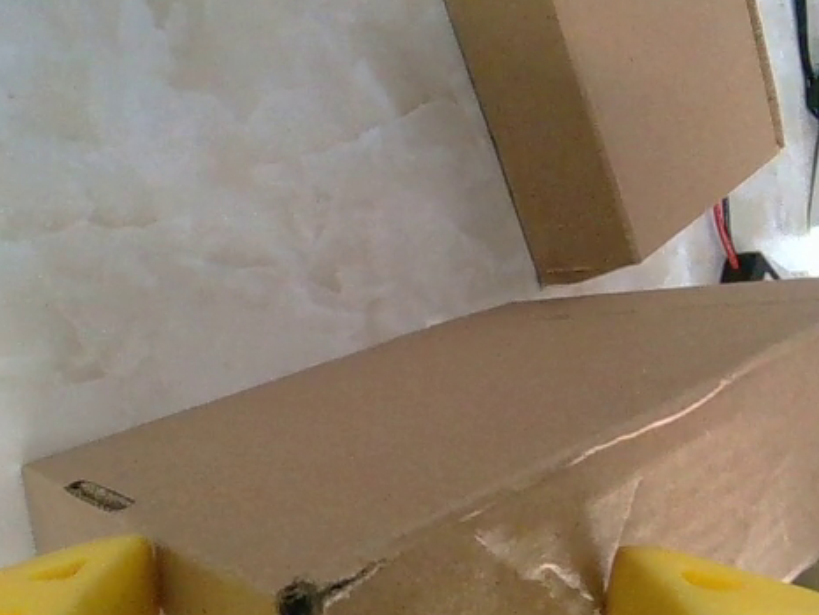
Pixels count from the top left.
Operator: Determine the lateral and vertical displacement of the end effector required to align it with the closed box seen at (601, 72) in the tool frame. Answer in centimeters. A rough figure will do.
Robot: It's 8 centimeters to the right and 4 centimeters up.
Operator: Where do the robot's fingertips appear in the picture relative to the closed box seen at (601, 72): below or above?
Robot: In the picture, the robot's fingertips are below the closed box seen at (601, 72).
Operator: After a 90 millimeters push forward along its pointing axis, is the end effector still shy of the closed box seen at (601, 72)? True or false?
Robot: true
